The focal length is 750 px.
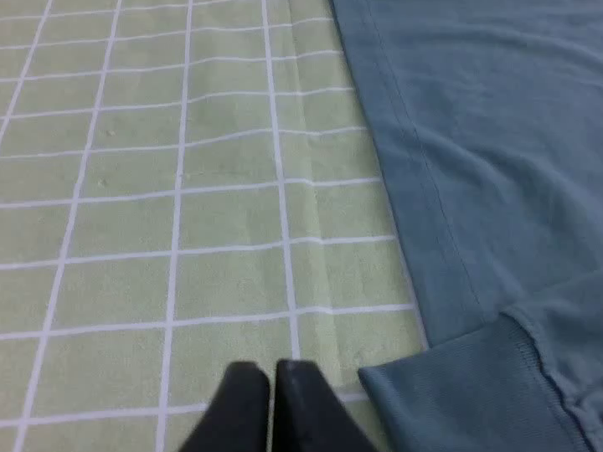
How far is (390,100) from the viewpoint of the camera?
0.396m

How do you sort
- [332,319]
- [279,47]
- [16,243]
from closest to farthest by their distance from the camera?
1. [332,319]
2. [16,243]
3. [279,47]

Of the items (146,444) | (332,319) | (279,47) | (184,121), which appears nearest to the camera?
(146,444)

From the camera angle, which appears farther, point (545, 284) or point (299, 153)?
point (299, 153)

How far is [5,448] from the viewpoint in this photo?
24.9cm

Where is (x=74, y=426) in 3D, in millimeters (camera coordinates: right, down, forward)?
(-77, 69, 254)

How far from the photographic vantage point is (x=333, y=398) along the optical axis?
9.9 centimetres

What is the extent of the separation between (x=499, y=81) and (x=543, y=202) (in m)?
0.099

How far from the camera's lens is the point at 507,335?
0.910ft

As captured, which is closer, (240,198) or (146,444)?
(146,444)

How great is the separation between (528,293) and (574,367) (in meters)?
0.036

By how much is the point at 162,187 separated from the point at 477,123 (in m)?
0.157

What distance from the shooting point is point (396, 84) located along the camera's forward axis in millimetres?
407

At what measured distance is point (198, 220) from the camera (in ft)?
1.086

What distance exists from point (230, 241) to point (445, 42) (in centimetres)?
19.8

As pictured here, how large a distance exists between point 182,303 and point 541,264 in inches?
5.59

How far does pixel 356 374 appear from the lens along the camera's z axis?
0.268 meters

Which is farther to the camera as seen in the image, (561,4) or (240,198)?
(561,4)

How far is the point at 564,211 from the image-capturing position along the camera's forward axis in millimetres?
328

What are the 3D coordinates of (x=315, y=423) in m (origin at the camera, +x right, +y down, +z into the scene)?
(0.002, 0.024, 0.093)

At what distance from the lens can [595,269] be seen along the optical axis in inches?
11.92

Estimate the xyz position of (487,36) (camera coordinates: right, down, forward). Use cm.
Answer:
(10.6, -10.9, 44.2)

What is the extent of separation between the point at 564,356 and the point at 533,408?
2.6cm
